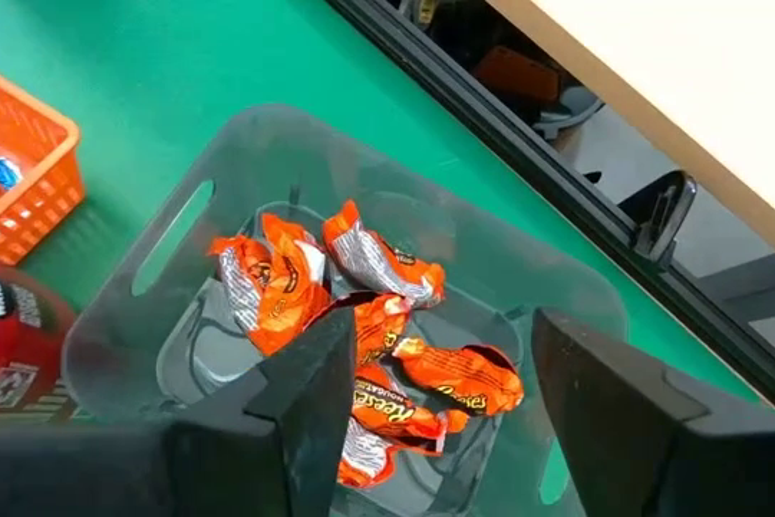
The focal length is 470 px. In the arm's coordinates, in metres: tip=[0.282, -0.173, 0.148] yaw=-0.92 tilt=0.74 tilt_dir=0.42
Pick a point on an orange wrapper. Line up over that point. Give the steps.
Orange wrapper: at (472, 374)
Spot straight below the gripper: (364, 387)
Gap right in the image ≈ 0.055 m
Gap up in the image ≈ 0.007 m
Image right, in the arm's axes = (cos(yaw), sin(yaw)) = (cos(-0.92), sin(-0.92)) = (0.606, -0.796)
Image up, in the arm's axes = (-sin(yaw), cos(yaw)) = (0.796, 0.606)
Move = gap right × image right + gap up × image up = 0.055 × (0.606, -0.796) + 0.007 × (0.796, 0.606) = (0.039, -0.040) m
New position = tip + move = (0.282, -0.173) + (0.039, -0.040) = (0.321, -0.213) m
Distance to move = √(0.039² + (-0.040)²) = 0.056 m
Lined up before the move (within 0.02 m)? 0.056 ≥ 0.02, so no
